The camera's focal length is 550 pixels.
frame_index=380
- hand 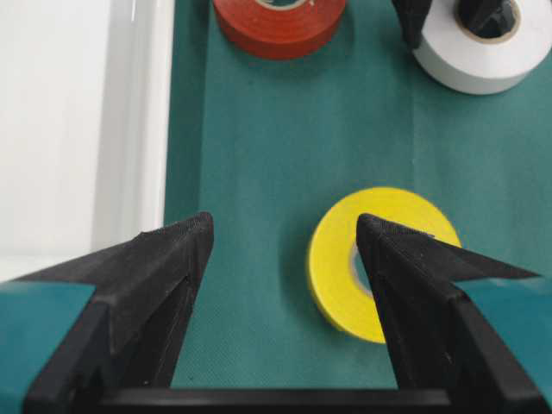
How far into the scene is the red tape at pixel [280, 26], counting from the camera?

Roughly 28.5 cm

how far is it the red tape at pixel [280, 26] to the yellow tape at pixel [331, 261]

Roughly 12.4 cm

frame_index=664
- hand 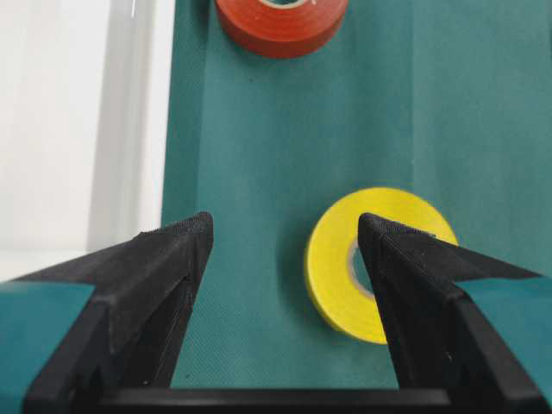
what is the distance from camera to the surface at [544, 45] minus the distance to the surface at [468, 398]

Roughly 22.4 cm

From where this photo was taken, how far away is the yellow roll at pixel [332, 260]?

Roughly 25.8 cm

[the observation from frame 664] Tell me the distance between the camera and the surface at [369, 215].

Roughly 15.4 cm

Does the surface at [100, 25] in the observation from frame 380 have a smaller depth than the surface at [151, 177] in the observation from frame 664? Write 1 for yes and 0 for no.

0

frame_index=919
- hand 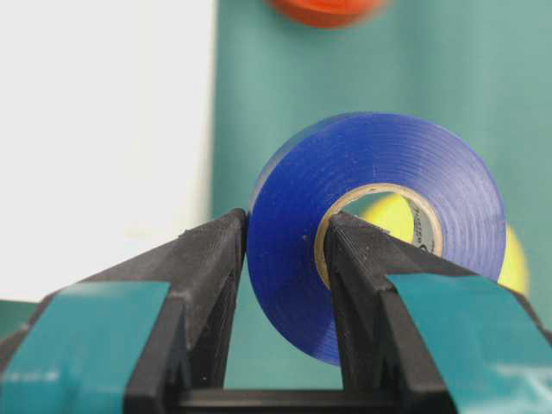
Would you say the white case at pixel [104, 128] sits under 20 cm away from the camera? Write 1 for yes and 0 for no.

0

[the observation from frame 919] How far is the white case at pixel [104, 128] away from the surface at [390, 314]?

Roughly 21.2 cm

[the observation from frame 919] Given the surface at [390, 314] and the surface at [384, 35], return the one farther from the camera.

The surface at [384, 35]

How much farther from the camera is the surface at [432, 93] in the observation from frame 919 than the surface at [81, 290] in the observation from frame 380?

17.1 cm

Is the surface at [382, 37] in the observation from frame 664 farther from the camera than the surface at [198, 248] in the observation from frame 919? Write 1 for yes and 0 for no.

1

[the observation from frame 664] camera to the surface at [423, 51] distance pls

Roughly 30.5 cm

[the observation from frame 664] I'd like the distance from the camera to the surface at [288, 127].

Roughly 29.1 cm

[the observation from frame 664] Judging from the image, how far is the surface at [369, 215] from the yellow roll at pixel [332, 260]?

Roughly 10.6 cm

